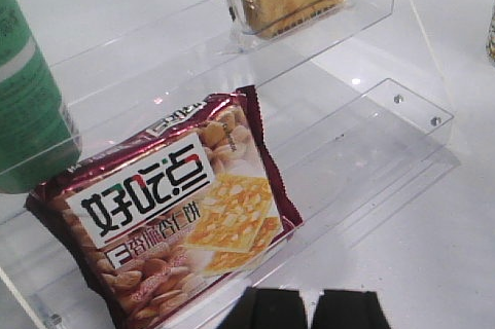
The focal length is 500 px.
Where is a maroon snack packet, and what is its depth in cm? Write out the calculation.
Location: (181, 206)
Edge pixels: (80, 266), (273, 160)
Apparent size = sqrt((273 - 80)**2 + (266 - 160)**2) = 220 px
Physical size ~ 13.8 cm
Depth = focal length * physical size / apparent size = 500 * 13.8 / 220 = 31.4 cm
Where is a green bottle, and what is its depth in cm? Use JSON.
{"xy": [26, 121], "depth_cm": 27.1}
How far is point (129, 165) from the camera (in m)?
0.28
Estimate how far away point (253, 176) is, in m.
0.34
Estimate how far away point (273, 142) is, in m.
0.47
